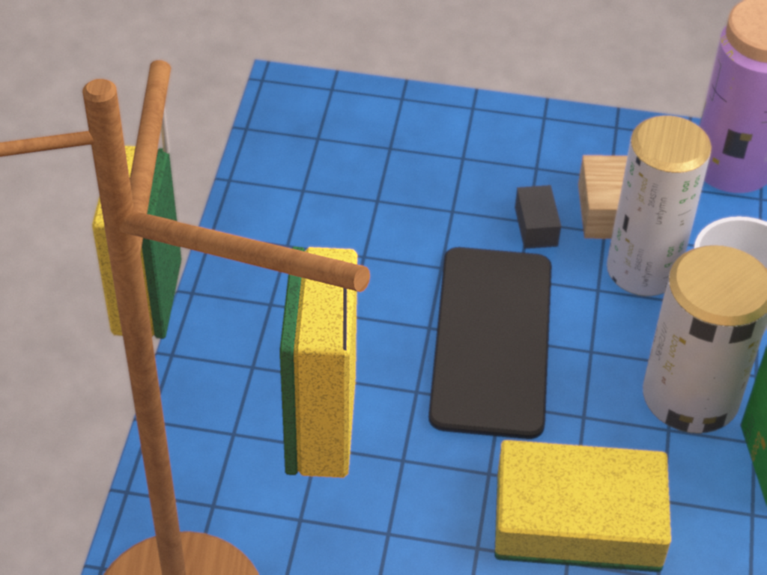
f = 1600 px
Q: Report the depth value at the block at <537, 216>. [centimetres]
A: It's roughly 116.4 cm from the lens.
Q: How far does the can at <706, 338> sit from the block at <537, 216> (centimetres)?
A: Looks like 21.2 cm.
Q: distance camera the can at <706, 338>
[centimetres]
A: Looks like 99.0 cm.
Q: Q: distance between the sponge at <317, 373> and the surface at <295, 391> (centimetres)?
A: About 1.9 cm, straight-line.
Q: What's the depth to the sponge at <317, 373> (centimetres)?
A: Close to 67.8 cm.
